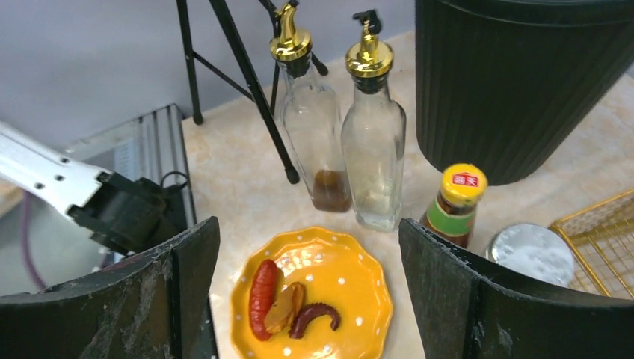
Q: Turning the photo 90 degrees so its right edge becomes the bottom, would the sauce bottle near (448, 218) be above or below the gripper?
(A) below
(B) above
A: (A) below
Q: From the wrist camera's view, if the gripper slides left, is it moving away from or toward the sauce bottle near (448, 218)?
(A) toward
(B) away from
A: (B) away from
